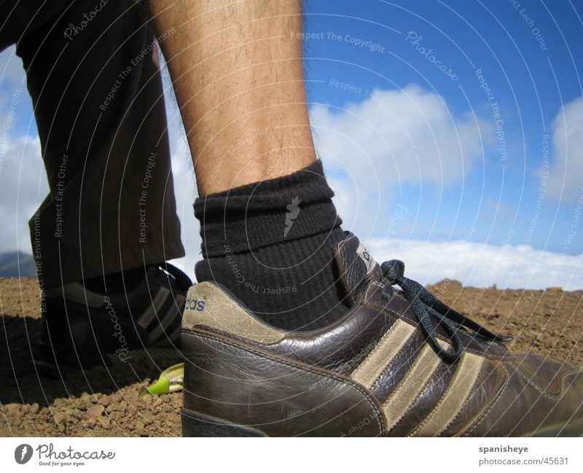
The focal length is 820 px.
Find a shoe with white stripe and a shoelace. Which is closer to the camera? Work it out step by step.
Shoe with white stripe: at (114, 323), depth ~ 70.1 cm
Shoelace: at (433, 312), depth ~ 53.2 cm
Compare the depths: 53.2 < 70.1
Closer to the camera: shoelace
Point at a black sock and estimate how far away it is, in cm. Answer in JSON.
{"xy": [276, 248], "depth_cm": 51.8}
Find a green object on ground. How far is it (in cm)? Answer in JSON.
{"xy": [167, 381], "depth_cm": 61.5}
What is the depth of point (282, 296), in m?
0.519
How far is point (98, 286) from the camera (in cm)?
71.4
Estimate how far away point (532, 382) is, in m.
0.533
